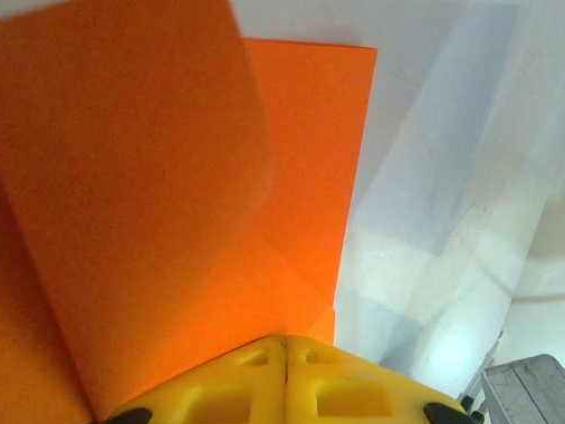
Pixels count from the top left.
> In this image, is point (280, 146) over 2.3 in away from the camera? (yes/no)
Yes
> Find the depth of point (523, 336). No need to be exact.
Looks like 27 in.
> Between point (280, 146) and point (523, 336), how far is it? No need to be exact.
Around 29 in.
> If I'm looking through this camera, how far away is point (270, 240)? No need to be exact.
3 in, roughly.
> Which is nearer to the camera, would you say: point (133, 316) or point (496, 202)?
I'd say point (133, 316).
